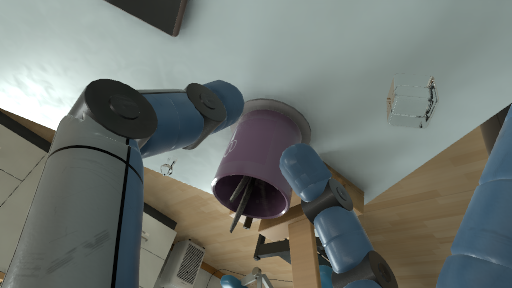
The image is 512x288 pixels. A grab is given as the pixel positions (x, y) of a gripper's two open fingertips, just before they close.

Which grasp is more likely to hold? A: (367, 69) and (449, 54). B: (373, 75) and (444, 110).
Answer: B

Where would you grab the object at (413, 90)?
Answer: [[377, 89], [442, 97]]

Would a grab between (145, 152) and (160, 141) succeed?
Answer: No

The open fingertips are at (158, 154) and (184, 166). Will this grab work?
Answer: Yes

